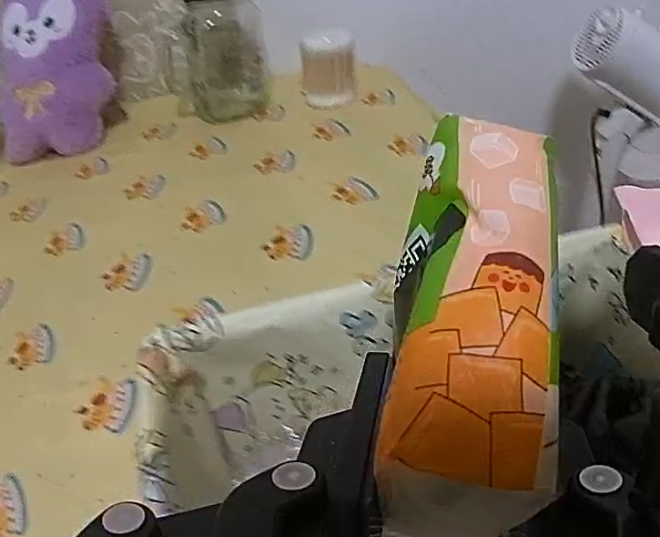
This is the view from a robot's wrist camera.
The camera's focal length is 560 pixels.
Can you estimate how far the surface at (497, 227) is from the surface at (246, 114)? My estimate is 509mm.
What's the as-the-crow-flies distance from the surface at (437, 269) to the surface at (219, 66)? Just about 496mm.
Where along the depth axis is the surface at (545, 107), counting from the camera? About 763mm from the camera.
